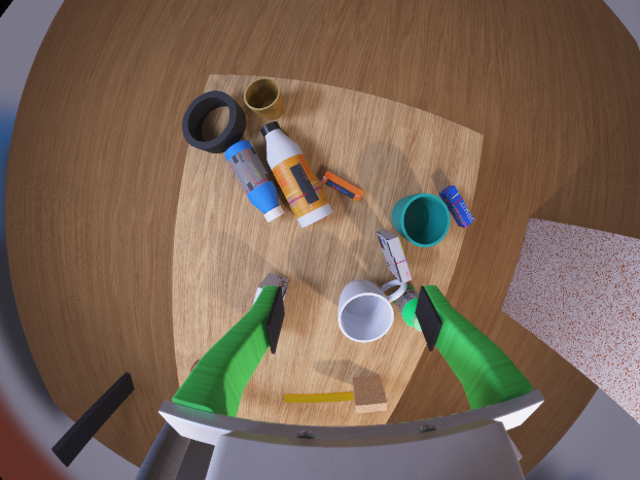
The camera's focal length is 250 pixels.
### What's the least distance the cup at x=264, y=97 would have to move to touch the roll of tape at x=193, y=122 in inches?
0.9

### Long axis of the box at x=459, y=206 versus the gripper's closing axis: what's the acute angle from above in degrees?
52

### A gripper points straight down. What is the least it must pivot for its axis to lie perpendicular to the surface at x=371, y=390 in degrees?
90

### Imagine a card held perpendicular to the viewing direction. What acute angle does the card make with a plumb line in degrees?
80

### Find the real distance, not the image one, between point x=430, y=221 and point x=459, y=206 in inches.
2.2

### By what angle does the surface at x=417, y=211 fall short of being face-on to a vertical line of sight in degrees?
0

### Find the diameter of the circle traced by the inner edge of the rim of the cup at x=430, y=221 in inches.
2.7

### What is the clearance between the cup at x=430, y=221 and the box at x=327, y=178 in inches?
2.1

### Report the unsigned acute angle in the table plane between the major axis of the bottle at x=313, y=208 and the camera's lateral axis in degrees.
63

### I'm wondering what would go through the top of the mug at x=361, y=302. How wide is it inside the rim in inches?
3.0

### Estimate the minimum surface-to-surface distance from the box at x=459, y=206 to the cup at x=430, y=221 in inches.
1.0

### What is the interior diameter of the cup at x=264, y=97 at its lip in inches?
1.9

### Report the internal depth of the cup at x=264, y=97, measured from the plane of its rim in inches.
2.6

